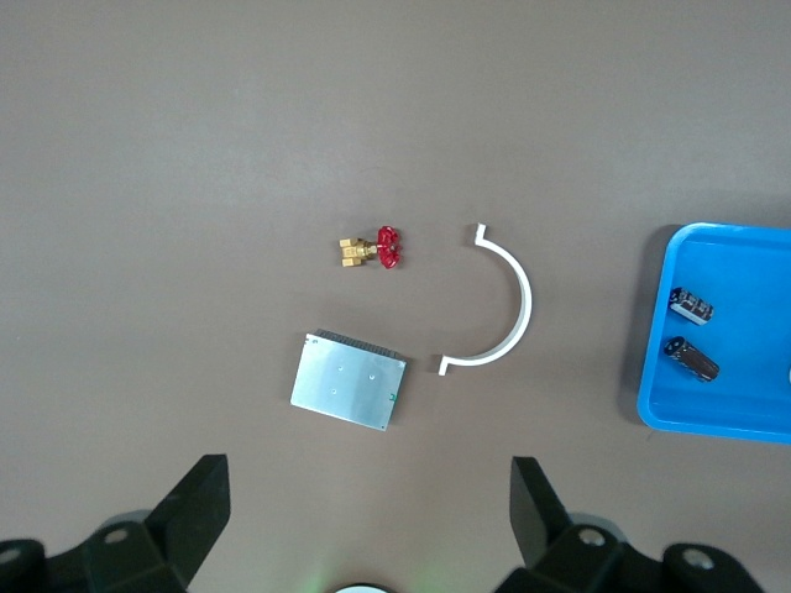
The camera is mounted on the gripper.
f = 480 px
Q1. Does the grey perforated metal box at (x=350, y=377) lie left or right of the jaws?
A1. Confirmed: left.

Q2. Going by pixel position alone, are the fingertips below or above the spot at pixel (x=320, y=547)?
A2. The fingertips appear above the spot at pixel (x=320, y=547) in the picture.

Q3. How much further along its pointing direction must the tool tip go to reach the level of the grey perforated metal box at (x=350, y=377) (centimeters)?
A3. About 43.9 cm, forward only.

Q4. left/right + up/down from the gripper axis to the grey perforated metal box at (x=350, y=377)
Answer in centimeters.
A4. You'd move 5.3 cm to the left and 7.3 cm down.

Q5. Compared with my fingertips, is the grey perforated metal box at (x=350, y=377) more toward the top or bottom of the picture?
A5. The grey perforated metal box at (x=350, y=377) is closer to the top edge than the fingertips.

